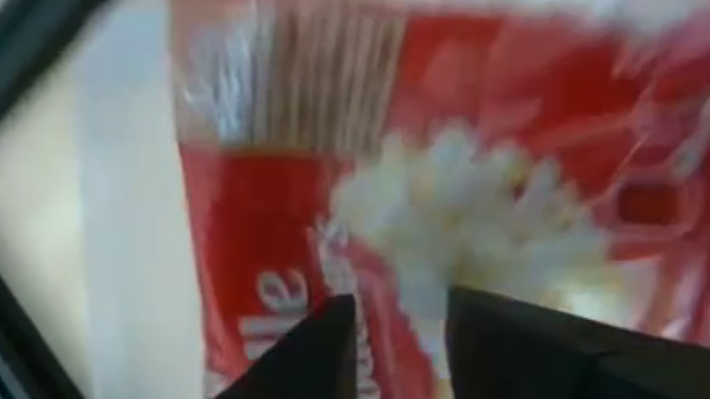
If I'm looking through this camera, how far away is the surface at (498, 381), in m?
about 0.074 metres
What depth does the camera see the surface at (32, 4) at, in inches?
about 9.2 inches
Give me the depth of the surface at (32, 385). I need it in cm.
about 25.1 centimetres
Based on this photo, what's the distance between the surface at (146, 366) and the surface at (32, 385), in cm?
about 5.7 centimetres
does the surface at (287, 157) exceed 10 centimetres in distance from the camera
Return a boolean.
true
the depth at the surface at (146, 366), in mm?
about 239 millimetres
